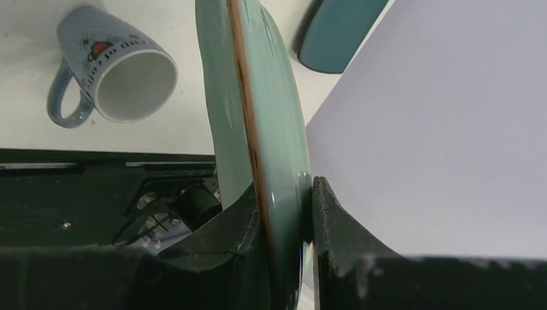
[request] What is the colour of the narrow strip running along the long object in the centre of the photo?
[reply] The narrow strip is brown.
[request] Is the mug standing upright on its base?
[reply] No, the mug is lying on its side.
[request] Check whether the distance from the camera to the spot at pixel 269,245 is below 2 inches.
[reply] No.
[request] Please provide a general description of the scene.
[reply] A pale green, elongated object with a brown strip is positioned between the dark fingers of a gripper. Behind it, a greyish-blue mug lies on its side on a pale surface, and part of a teal object with rounded corners is visible near the top. Dark equipment can be seen below the edge of the surface.
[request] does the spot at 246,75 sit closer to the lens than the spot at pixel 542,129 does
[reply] Yes.
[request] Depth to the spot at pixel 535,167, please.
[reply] 24.6 inches.
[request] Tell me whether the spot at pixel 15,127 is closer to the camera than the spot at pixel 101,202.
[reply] Yes.
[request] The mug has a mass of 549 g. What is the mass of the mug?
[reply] 549 g
